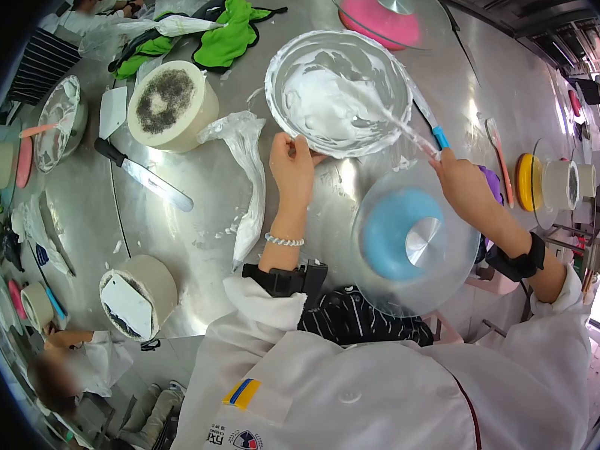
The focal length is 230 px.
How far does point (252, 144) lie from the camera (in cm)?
35.8

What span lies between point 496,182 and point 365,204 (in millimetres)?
342

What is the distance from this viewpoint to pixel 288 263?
299 millimetres

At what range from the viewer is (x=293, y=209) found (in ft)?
0.930

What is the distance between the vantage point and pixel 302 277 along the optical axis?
0.309m

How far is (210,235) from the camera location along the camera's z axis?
0.413m

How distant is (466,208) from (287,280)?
24.1 centimetres

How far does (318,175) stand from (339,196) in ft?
0.175

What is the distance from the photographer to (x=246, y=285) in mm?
274

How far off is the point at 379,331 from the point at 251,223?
0.284 metres

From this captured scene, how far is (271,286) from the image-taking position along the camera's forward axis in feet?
0.928

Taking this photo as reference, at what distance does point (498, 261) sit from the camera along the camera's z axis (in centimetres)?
23.0

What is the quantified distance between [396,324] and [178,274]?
43.1 cm

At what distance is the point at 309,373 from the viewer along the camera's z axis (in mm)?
187

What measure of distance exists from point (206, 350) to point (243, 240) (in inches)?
7.78

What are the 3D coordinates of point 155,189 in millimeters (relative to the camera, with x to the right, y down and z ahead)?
(-284, -70, 384)

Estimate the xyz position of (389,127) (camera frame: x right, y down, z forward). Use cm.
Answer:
(15.0, -17.0, 34.9)

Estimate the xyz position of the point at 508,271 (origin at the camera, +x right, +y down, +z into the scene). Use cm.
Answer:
(29.1, 6.5, 21.9)
